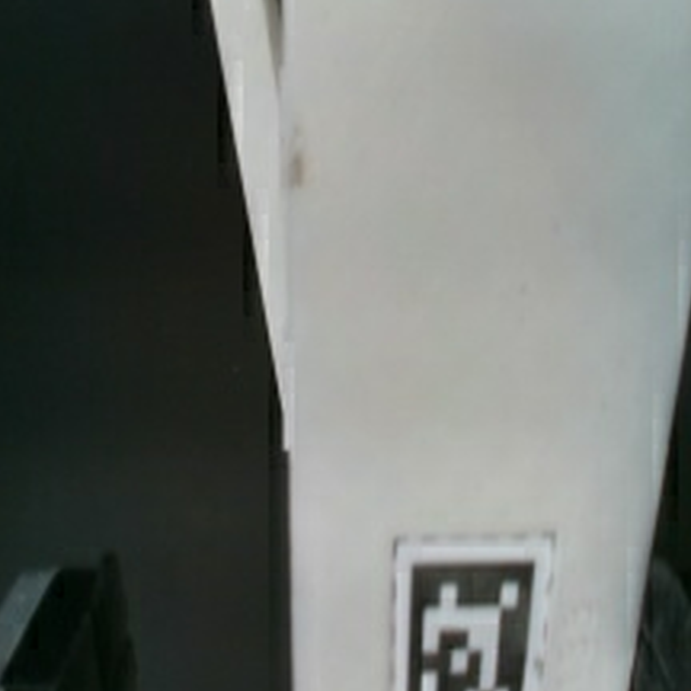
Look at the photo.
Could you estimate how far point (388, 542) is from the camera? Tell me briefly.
Roughly 3.1 in.
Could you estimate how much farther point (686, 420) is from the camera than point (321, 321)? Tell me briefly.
About 7.7 in further away.
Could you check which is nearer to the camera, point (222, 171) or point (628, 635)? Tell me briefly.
Point (628, 635) is nearer.
